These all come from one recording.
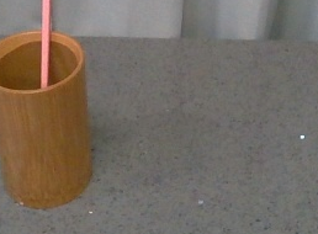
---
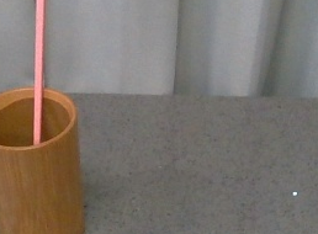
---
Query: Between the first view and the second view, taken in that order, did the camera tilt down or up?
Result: up
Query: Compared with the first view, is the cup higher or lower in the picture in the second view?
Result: lower
